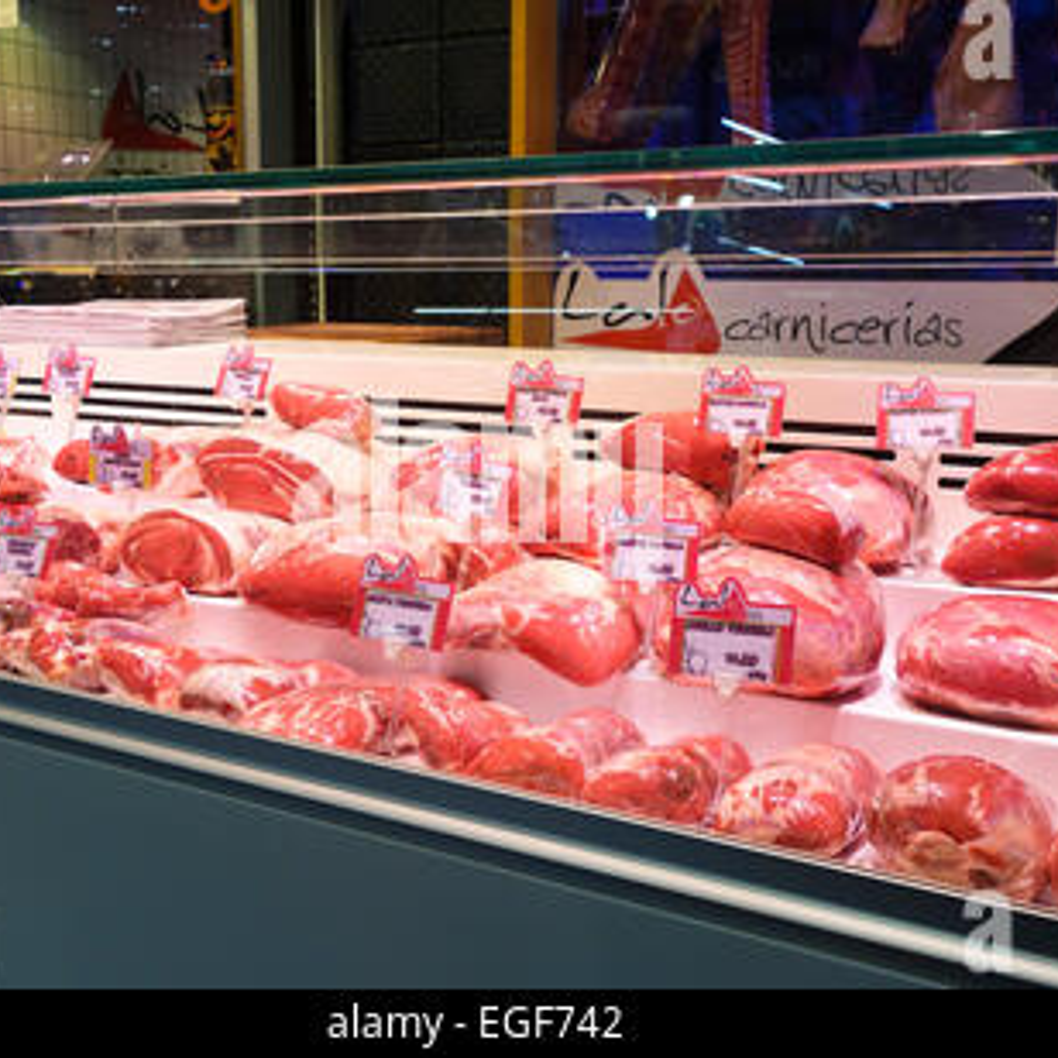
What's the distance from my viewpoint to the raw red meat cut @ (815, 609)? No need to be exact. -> 145 centimeters, roughly.
